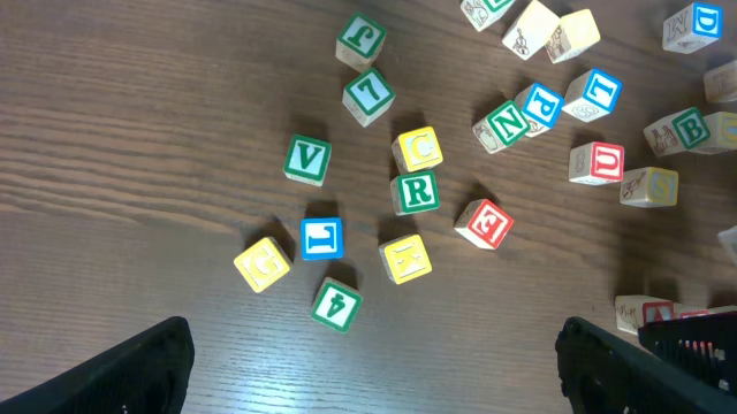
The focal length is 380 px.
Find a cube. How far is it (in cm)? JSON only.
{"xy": [261, 263], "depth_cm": 27.1}
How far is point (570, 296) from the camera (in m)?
0.332
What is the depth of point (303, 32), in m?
0.318
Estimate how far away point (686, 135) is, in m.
0.323
